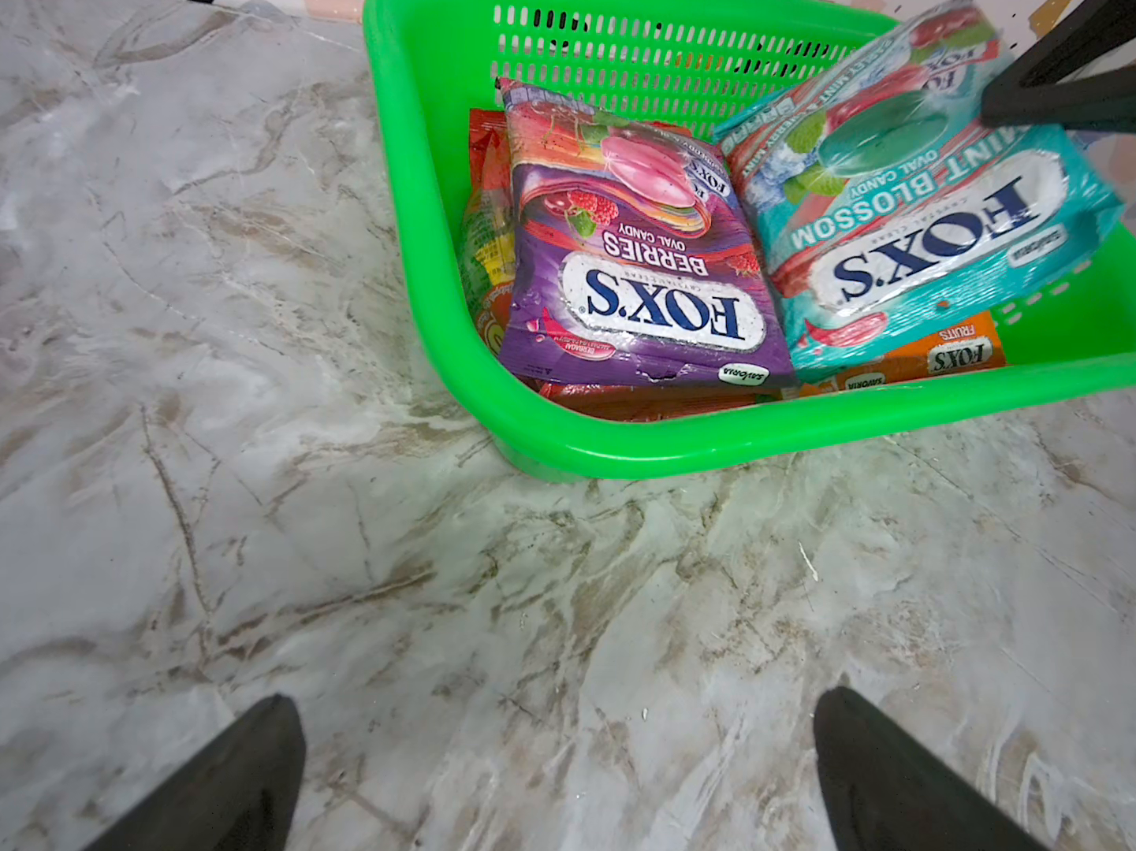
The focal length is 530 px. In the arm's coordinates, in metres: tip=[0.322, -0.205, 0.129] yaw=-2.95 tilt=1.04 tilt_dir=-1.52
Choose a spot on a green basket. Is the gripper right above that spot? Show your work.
Green basket: pixel (663, 49)
Going straight down, the gripper lands at: (478, 745)
Offset right in the image ≈ 0.069 m
Offset up in the image ≈ 0.319 m
Image right, in the arm's axes = (cos(yaw), sin(yaw)) = (cos(-2.95), sin(-2.95)) = (-0.982, -0.190)
Image up, in the arm's axes = (-sin(yaw), cos(yaw)) = (0.190, -0.982)
Move = offset right × image right + offset up × image up = 0.069 × (-0.982, -0.190) + 0.319 × (0.190, -0.982) = (-0.007, -0.326) m
Goal = tip + move = (0.322, -0.205) + (-0.007, -0.326) = (0.315, -0.531) m
Length of the move = √((-0.007)² + (-0.326)²) = 0.326 m
Lined up (within 0.02 m)? 0.326 ≥ 0.02, so no
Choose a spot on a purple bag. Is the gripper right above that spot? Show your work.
Purple bag: pixel (642, 295)
Going straight down, the gripper lands at: (478, 745)
Offset right in the image ≈ 0.042 m
Offset up in the image ≈ 0.139 m
Image right, in the arm's axes = (cos(yaw), sin(yaw)) = (cos(-2.95), sin(-2.95)) = (-0.982, -0.190)
Image up, in the arm's axes = (-sin(yaw), cos(yaw)) = (0.190, -0.982)
Move = offset right × image right + offset up × image up = 0.042 × (-0.982, -0.190) + 0.139 × (0.190, -0.982) = (-0.015, -0.144) m
Goal = tip + move = (0.322, -0.205) + (-0.015, -0.144) = (0.307, -0.349) m
Length of the move = √((-0.015)² + (-0.144)²) = 0.145 m
Lined up (within 0.02 m)? 0.145 ≥ 0.02, so no
